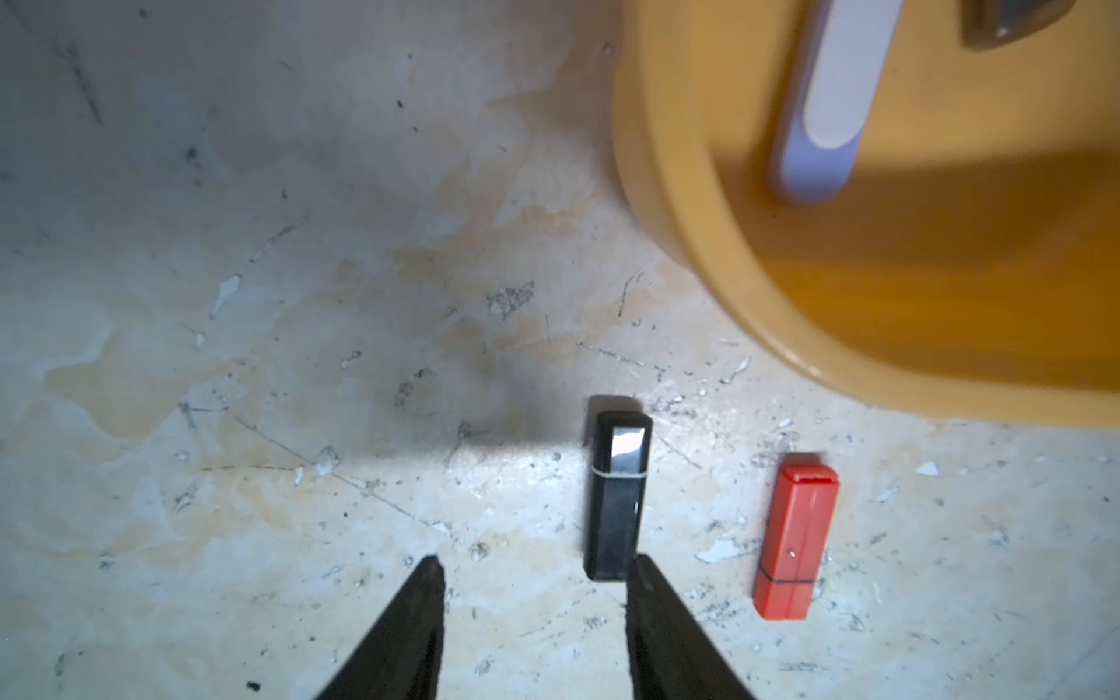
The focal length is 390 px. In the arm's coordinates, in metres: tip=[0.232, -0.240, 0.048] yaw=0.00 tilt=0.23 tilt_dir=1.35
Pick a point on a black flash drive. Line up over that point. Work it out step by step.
Black flash drive: at (614, 502)
Where the gripper would land: (543, 481)
Gap right in the image: about 0.023 m
Gap up in the image: about -0.003 m
Image right, in the arm's axes = (cos(yaw), sin(yaw)) = (cos(0.00), sin(0.00)) = (1.000, 0.000)
Image up, in the arm's axes = (-sin(yaw), cos(yaw)) = (0.000, 1.000)
Move = gap right * image right + gap up * image up = 0.023 * (1.000, 0.000) + (-0.003) * (0.000, 1.000) = (0.023, -0.003) m
New position = tip + move = (0.232, -0.240) + (0.023, -0.003) = (0.255, -0.243) m
Distance to move = sqrt(0.023^2 + (-0.003)^2) = 0.023 m
Lined up before moving (within 0.02 m)? 0.023 >= 0.02, so no
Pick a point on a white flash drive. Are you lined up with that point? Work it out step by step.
White flash drive: at (830, 102)
Where the gripper would land: (543, 481)
Gap right in the image: about 0.073 m
Gap up in the image: about 0.104 m
Image right, in the arm's axes = (cos(yaw), sin(yaw)) = (cos(0.00), sin(0.00)) = (1.000, 0.000)
Image up, in the arm's axes = (-sin(yaw), cos(yaw)) = (0.000, 1.000)
Move = gap right * image right + gap up * image up = 0.073 * (1.000, 0.000) + 0.104 * (0.000, 1.000) = (0.073, 0.104) m
New position = tip + move = (0.232, -0.240) + (0.073, 0.104) = (0.305, -0.136) m
Distance to move = sqrt(0.073^2 + 0.104^2) = 0.127 m
Lined up (within 0.02 m)? 0.127 >= 0.02, so no
